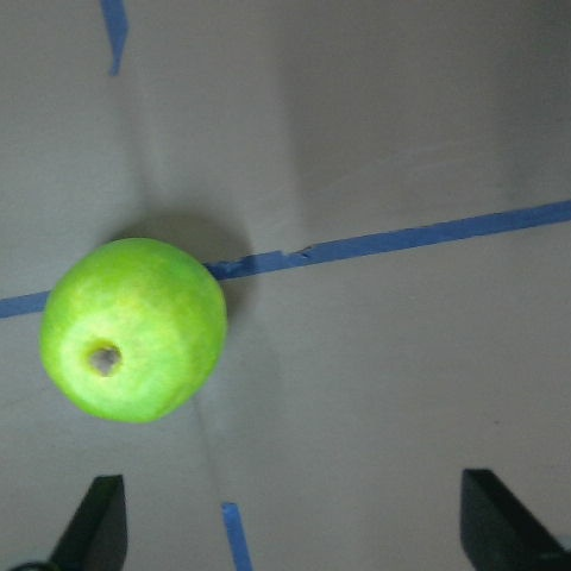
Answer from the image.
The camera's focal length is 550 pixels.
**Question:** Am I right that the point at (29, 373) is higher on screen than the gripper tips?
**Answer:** yes

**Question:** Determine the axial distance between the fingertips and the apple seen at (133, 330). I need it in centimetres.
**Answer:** 4.2 centimetres

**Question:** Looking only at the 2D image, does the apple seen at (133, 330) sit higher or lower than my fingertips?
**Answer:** higher

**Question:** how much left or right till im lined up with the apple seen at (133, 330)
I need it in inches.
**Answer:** left: 2.1 inches

